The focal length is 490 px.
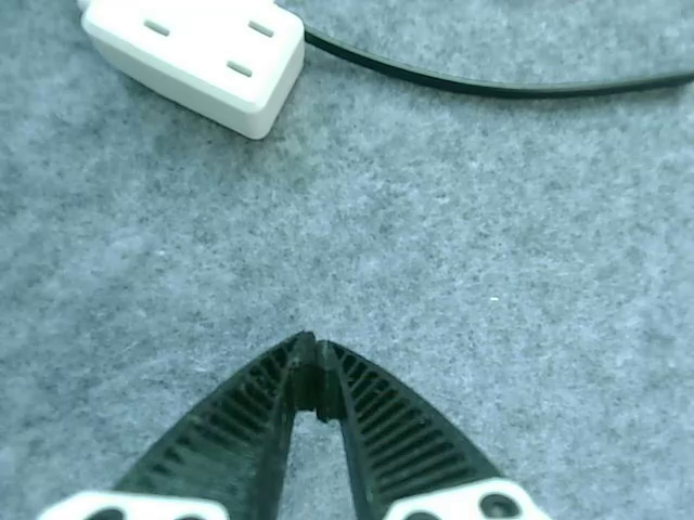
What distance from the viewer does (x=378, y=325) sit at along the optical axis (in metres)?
0.141

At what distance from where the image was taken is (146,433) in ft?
0.441

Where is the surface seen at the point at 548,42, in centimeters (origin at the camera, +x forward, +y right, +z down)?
(15.0, 5.7, -6.6)

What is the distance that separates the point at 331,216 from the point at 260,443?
7.1 cm

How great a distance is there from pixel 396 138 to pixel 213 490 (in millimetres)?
104

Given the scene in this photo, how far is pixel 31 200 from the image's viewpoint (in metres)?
0.136

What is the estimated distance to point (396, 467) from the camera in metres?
0.085

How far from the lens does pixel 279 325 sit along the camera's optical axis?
5.46 inches

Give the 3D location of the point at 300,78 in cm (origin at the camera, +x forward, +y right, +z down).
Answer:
(14.4, -1.7, -5.4)

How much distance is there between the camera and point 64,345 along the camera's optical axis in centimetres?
13.4

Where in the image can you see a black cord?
[488, 89]

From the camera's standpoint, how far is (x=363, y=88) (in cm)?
14.5

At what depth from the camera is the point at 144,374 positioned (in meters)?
0.135

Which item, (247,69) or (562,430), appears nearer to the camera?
(247,69)

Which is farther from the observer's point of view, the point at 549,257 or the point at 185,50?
the point at 549,257

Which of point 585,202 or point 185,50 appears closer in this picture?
point 185,50

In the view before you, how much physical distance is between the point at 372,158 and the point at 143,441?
10.2cm

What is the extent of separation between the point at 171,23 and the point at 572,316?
134mm

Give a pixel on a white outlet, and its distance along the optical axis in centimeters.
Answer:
[196,55], 12.0 centimeters
